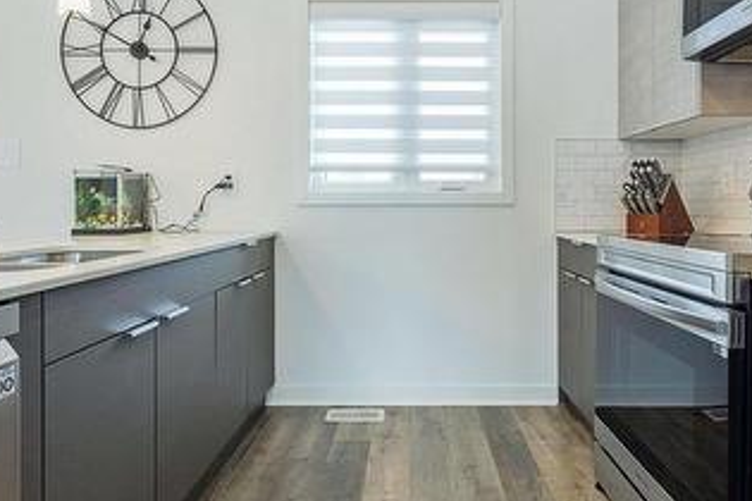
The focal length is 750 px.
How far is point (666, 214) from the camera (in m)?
3.057
